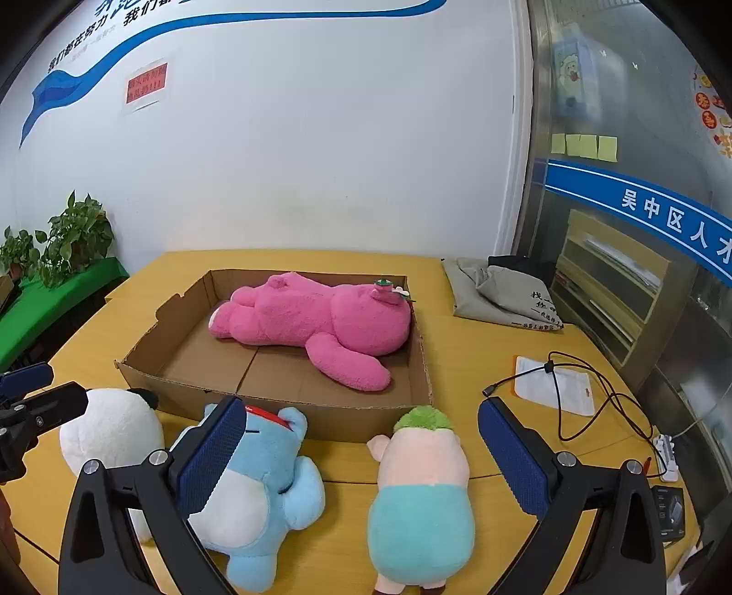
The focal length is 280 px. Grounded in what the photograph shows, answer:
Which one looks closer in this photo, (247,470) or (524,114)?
(247,470)

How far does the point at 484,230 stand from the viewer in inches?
34.63

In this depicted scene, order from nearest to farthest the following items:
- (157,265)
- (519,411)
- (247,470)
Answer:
(247,470) < (519,411) < (157,265)

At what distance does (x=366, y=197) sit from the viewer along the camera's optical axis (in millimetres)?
833

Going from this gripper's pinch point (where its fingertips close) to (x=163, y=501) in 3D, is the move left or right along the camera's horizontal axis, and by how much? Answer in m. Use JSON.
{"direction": "left", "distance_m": 0.050}

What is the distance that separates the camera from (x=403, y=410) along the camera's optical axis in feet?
0.936

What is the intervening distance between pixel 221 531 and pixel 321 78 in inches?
39.91

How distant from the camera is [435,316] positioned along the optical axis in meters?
0.607

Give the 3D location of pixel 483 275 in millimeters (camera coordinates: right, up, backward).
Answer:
(325, 107, -700)

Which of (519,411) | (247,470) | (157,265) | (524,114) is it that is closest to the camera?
(247,470)

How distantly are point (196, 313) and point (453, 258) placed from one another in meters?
0.773

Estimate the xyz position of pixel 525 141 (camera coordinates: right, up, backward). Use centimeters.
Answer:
(54.9, 58.3, -68.7)

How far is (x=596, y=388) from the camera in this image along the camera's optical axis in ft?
1.309

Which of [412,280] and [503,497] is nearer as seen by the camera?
[503,497]

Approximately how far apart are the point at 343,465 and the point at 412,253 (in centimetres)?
76.9

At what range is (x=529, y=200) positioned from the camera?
30.59 inches

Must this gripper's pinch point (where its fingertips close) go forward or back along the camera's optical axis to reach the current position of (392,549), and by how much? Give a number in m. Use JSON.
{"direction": "forward", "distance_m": 0.026}

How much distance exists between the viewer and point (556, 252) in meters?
0.735

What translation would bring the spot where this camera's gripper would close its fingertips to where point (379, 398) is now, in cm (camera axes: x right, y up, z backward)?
(2.3, -8.3, -25.9)

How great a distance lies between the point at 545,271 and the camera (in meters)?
0.775

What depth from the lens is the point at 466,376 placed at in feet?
1.461

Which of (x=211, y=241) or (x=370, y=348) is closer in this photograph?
(x=370, y=348)

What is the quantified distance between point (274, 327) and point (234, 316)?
0.295 ft

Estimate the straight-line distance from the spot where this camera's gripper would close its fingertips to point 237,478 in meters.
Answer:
0.164

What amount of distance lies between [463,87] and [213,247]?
1028mm

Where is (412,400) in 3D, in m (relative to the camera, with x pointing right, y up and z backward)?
(0.071, -0.121, -0.382)

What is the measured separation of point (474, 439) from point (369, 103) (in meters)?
0.886
